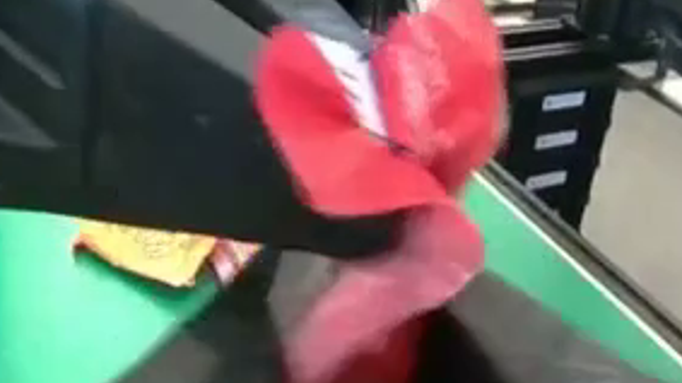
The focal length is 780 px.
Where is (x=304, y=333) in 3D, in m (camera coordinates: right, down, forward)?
(-0.004, 0.013, 0.076)

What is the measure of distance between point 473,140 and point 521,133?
65.3 cm

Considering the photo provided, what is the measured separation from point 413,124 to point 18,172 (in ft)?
0.165

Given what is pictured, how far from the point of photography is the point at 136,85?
0.080 metres

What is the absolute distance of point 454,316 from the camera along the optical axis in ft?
0.265

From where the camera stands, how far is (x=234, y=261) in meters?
0.428

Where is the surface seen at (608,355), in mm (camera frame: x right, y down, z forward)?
(24, 14, 73)

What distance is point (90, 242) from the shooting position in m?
0.429

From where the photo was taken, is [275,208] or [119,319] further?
[119,319]

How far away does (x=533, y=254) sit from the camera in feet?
1.541

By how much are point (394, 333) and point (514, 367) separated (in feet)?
0.046

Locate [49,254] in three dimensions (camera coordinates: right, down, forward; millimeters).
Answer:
(-163, 35, 428)

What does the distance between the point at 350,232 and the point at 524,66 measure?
637mm

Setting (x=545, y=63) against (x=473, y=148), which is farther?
(x=545, y=63)

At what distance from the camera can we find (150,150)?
83 millimetres

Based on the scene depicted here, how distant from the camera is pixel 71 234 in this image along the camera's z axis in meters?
0.445

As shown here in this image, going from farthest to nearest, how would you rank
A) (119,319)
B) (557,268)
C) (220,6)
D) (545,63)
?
(545,63)
(557,268)
(119,319)
(220,6)

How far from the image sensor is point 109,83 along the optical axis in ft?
0.267

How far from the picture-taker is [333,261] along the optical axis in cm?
8.2

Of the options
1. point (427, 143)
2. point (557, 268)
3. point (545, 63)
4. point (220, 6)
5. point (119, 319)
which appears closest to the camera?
point (427, 143)

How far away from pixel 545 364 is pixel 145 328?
1.124 ft

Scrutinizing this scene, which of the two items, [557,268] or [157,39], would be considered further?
[557,268]

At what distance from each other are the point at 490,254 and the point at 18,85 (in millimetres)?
400
